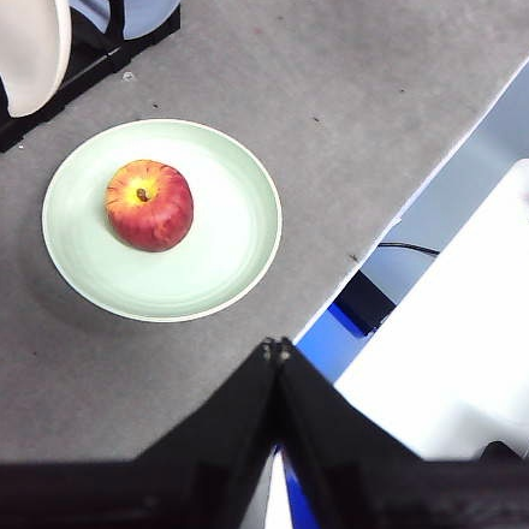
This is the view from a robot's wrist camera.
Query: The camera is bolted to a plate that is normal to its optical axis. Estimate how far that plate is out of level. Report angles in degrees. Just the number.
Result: 26
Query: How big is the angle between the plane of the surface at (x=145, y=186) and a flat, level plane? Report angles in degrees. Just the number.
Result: 9
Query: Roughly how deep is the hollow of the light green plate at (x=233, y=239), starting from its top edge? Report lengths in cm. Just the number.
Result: 1.8
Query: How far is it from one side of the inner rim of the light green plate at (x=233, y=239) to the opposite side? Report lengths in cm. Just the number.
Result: 18.2
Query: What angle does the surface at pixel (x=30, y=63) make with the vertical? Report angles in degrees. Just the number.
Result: 33
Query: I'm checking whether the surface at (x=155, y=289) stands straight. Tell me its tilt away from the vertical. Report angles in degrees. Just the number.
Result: 89
